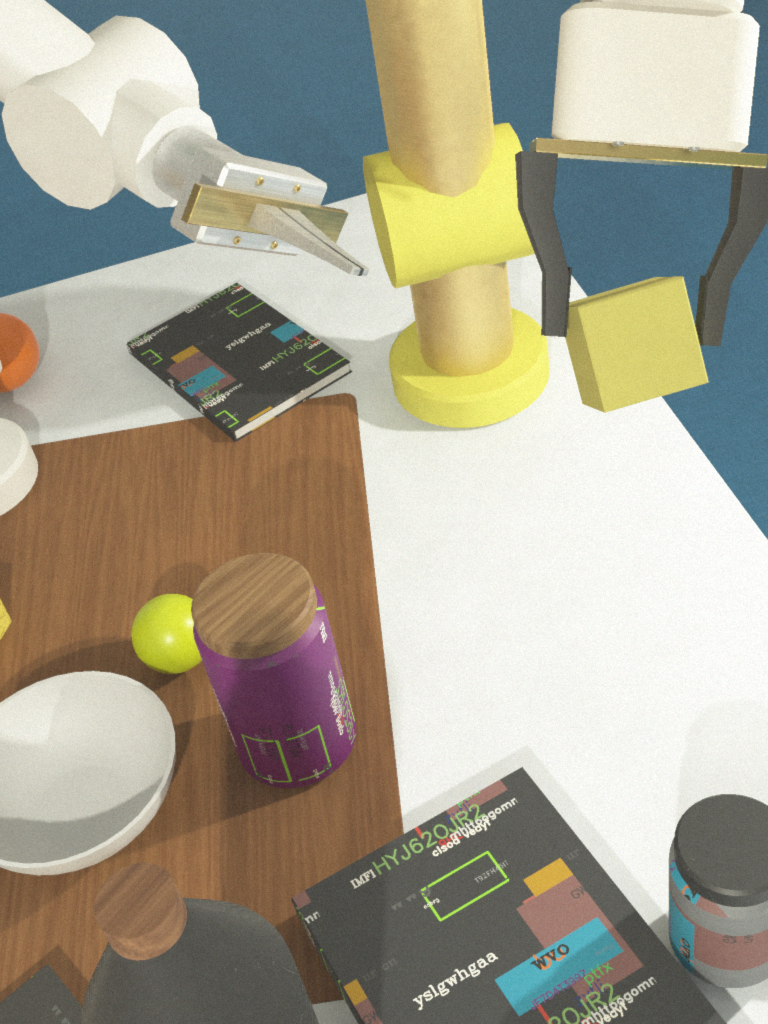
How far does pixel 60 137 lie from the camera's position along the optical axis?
80.3 cm

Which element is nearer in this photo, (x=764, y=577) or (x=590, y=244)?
(x=764, y=577)

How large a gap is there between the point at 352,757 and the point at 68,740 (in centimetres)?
19.8

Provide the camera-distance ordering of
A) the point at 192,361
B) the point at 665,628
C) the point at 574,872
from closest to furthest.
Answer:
the point at 574,872
the point at 665,628
the point at 192,361

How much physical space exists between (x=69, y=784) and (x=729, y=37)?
62.1 centimetres

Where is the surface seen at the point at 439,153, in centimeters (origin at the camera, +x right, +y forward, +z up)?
(4.0, 96.1, 25.7)

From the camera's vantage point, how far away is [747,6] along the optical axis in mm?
3430

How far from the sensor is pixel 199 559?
1044mm

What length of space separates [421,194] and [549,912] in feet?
1.692

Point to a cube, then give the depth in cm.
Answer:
(634, 344), 59.4 cm

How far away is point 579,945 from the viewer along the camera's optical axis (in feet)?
2.444

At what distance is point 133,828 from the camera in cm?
81.9

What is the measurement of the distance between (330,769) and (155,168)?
1.286 ft

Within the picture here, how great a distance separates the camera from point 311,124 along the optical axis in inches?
130.65

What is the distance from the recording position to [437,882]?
786 mm

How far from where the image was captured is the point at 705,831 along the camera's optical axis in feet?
2.294

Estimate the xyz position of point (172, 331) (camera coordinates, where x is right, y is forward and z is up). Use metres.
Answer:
(-0.197, 1.249, 0.168)

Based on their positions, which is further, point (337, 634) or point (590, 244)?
point (590, 244)
